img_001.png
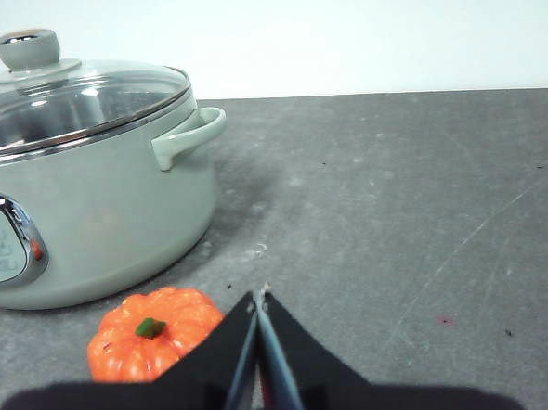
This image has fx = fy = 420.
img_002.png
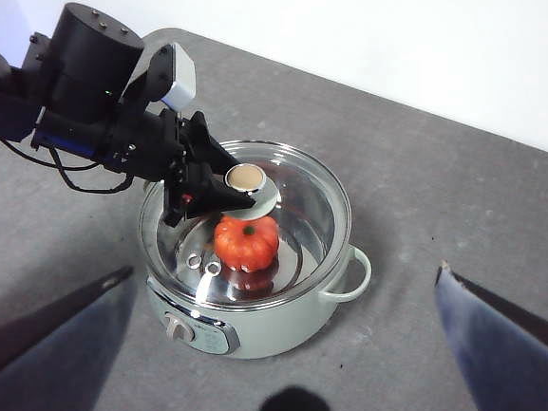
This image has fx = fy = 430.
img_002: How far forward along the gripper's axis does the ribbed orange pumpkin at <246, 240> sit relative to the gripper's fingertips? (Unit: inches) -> 13.4 inches
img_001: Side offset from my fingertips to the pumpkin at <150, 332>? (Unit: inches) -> left 2.3 inches
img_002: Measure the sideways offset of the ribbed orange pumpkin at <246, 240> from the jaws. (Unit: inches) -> left 1.9 inches
